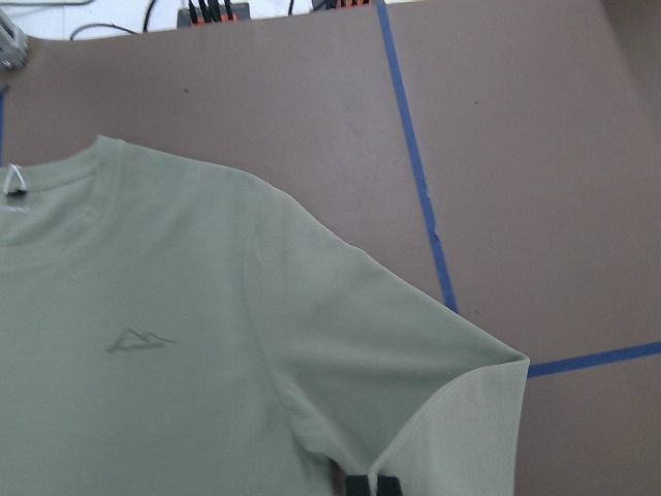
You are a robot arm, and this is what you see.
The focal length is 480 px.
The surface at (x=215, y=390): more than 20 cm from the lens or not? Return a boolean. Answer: true
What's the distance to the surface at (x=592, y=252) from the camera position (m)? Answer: 0.440 m
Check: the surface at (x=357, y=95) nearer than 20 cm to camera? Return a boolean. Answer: false
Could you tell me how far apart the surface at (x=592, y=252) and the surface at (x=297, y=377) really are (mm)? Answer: 291 mm
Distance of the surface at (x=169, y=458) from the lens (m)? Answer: 0.376 m
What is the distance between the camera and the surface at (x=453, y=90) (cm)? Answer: 49.1 cm
